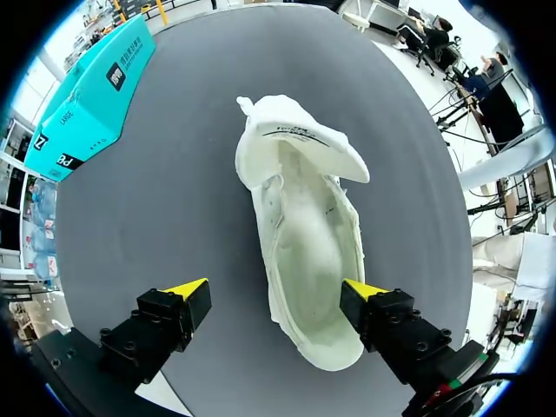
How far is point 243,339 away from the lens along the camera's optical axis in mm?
193

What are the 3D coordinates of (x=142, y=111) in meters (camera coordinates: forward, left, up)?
(0.241, 0.255, 0.194)

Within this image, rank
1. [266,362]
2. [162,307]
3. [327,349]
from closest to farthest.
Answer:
[162,307], [327,349], [266,362]

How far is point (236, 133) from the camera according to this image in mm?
236

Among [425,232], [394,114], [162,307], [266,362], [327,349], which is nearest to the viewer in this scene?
[162,307]

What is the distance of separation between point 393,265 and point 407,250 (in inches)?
1.38

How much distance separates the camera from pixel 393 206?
0.230 m

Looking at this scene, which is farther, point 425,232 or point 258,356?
point 425,232

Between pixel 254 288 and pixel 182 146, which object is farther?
pixel 182 146

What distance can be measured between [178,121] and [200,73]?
0.417 feet

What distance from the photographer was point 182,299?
68mm

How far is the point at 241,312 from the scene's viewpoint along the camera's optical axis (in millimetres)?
200

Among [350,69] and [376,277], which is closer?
[376,277]

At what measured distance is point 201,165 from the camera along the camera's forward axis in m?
0.227

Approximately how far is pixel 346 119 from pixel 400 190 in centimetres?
14.1

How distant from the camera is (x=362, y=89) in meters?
0.267

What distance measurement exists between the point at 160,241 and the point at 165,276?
0.047 metres

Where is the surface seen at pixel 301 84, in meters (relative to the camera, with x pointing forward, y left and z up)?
(0.258, -0.042, 0.221)

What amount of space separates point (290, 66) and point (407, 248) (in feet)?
1.234

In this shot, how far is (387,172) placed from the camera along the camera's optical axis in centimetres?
23.8

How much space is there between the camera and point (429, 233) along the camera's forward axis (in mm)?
227

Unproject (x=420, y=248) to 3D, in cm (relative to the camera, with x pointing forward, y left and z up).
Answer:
(22.2, -23.1, -5.7)

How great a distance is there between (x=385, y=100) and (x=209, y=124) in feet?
1.084
